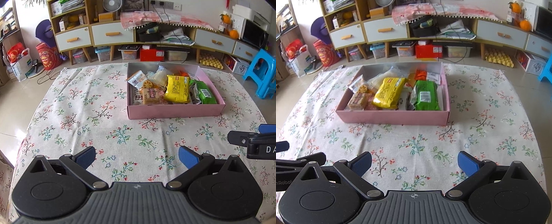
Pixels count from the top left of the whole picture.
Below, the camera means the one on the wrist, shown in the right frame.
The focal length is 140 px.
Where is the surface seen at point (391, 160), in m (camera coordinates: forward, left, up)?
(0.246, 0.043, -0.090)

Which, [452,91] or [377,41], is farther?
[377,41]

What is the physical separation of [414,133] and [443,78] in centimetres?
16.9

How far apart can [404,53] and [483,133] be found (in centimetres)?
108.7

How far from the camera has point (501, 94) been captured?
0.336 metres

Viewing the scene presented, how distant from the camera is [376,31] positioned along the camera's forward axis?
989mm

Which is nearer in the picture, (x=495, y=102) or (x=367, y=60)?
(x=495, y=102)

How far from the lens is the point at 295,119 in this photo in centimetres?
34.8

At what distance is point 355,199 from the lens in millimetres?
48

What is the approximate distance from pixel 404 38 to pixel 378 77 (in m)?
0.861

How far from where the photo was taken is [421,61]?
1.282ft

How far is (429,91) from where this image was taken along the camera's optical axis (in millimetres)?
296

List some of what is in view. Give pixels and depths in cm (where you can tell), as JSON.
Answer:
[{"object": "shallow pink cardboard box", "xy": [394, 117], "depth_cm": 28.0}, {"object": "yellow packet", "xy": [389, 92], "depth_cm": 28.4}, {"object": "green packet", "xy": [427, 96], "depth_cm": 28.6}, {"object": "clear biscuit pack", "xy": [358, 101]}]

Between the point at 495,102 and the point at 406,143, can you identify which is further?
the point at 495,102

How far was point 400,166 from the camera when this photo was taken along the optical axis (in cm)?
23.7

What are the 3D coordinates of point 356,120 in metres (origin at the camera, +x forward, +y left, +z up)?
(0.299, 0.132, -0.017)

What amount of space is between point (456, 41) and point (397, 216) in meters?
1.156

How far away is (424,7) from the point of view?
837 mm
